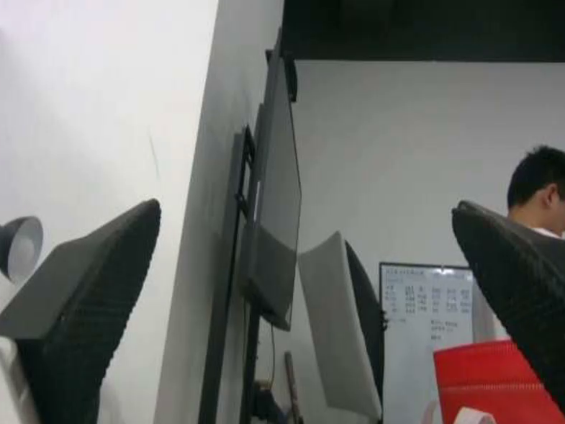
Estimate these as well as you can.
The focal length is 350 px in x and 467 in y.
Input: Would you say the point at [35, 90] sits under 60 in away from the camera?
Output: yes
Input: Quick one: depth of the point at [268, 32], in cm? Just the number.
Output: 182.2
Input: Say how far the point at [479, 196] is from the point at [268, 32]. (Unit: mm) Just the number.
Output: 2114
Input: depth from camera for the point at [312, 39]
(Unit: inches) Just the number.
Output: 128.4
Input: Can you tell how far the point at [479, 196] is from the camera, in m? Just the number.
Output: 2.918
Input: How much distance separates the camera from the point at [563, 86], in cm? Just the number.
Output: 303.0
